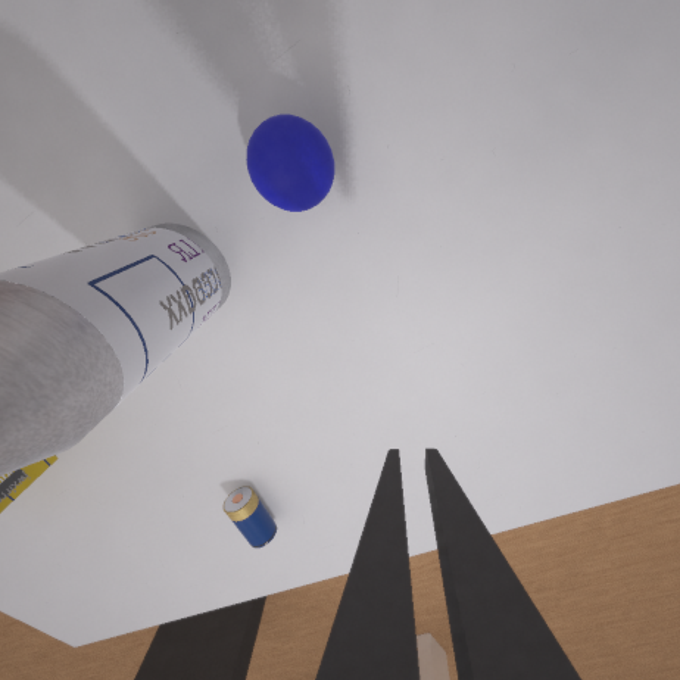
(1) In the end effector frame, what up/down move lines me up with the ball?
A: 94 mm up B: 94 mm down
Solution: A: 94 mm up
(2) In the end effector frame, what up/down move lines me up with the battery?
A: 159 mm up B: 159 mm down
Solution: B: 159 mm down
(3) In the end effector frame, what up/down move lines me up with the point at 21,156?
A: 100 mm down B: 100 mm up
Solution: B: 100 mm up
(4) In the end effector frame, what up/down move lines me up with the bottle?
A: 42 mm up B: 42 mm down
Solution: A: 42 mm up
